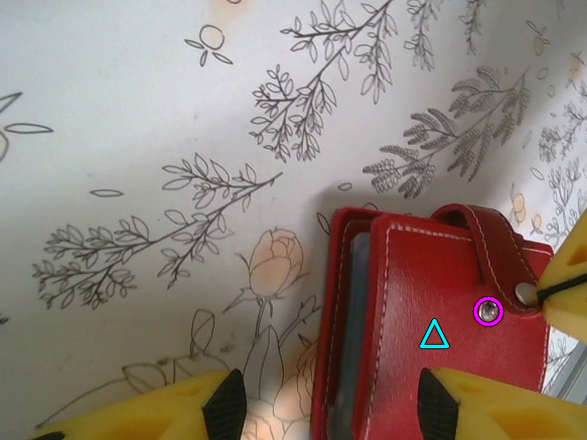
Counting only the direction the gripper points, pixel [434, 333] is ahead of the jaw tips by 2cm.
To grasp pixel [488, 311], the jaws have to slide right.
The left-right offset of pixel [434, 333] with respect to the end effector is 3cm right.
